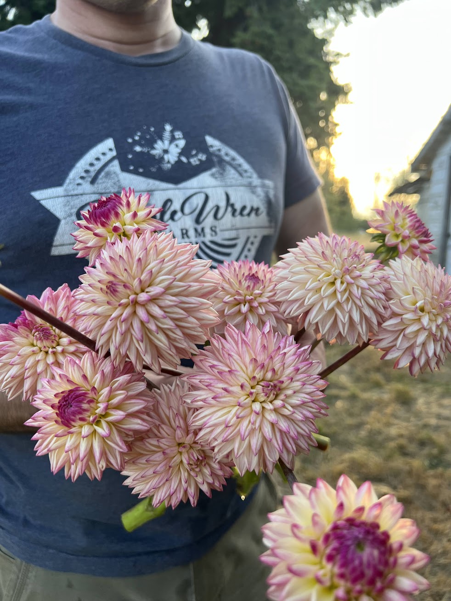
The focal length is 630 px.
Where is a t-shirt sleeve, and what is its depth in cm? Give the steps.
Position in the image: (296, 155)
Opposite edges: (277, 77), (302, 199)
Size in the image = √((302 - 277)² + (199 - 77)²) = 125 px
Actual size ≈ 18.4 cm
Distance = focal length · actual size / size in the image = 630 · 18.4 / 125 = 92.7 cm
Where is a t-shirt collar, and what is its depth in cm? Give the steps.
Position in the image: (116, 56)
Opposite edges: (33, 24), (186, 54)
Size in the image = √((186 - 33)² + (54 - 24)²) = 156 px
Actual size ≈ 19.3 cm
Distance = focal length · actual size / size in the image = 630 · 19.3 / 156 = 77.9 cm
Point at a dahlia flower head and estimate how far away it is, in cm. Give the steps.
Position in the image: (256, 397)
Opposite edges: (231, 325), (273, 469)
Size in the image = √((273 - 231)² + (469 - 325)²) = 150 px
Actual size ≈ 10.7 cm
Distance = focal length · actual size / size in the image = 630 · 10.7 / 150 = 44.9 cm
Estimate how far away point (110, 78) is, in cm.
76.5
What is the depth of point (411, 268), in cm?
48.5
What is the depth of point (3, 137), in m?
0.706
